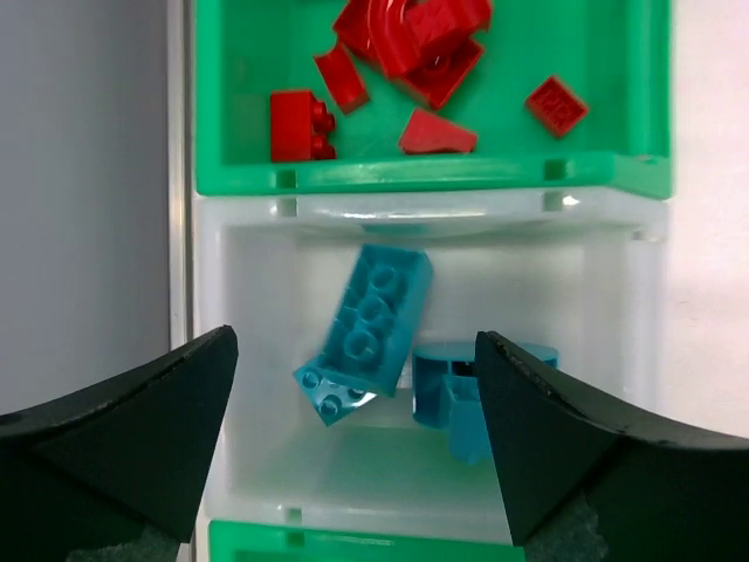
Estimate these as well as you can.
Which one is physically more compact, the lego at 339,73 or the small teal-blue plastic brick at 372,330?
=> lego
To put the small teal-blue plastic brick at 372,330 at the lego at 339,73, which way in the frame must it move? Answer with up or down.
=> up
